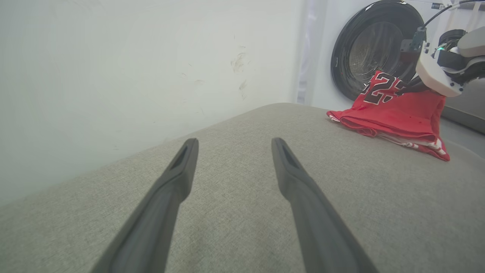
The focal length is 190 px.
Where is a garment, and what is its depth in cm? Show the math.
Position in the image: (395, 113)
Endpoints: (387, 139), (405, 84)
Span in pixels = sqrt((405 - 387)^2 + (139 - 84)^2) = 58 px
Physical span: about 10.8 cm
Distance from the camera = focal length * physical span / span in pixels = 190 * 10.8 / 58 = 35.4 cm
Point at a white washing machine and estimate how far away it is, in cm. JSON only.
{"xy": [366, 25], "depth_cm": 82.1}
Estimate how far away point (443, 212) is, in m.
0.20
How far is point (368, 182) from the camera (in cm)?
23.4
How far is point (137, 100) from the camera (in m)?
0.48
